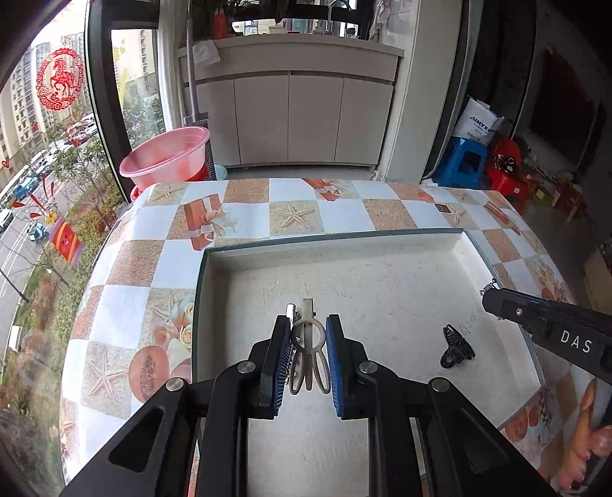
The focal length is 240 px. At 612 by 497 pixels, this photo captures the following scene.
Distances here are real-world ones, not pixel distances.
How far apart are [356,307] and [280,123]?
125.9 cm

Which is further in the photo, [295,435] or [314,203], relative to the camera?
[314,203]

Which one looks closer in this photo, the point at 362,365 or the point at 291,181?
the point at 362,365

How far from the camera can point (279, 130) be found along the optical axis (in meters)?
1.182

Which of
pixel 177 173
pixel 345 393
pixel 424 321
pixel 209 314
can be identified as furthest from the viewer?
pixel 177 173

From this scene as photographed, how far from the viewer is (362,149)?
1320 mm

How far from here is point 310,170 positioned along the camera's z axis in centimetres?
142.1

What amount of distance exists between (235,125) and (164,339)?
1290 millimetres

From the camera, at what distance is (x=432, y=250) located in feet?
0.826

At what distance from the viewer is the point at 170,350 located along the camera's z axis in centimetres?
16.3

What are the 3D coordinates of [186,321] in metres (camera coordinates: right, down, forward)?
(-0.107, 0.053, 0.183)

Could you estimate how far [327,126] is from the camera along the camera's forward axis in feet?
3.902

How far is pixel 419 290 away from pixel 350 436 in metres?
0.152

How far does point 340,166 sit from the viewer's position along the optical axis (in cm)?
146.9

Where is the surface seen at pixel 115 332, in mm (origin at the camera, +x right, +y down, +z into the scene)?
(-180, 66, 158)

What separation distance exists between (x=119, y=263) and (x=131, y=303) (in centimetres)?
6.2

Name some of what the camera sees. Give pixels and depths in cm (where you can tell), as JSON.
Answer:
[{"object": "white tray", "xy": [329, 239], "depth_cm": 21.5}, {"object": "beige hair clip", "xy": [308, 344]}, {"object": "pink basin", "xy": [166, 159]}, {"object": "checkered starfish cloth", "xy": [249, 207], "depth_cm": 29.0}]

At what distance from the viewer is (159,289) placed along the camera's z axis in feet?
0.648
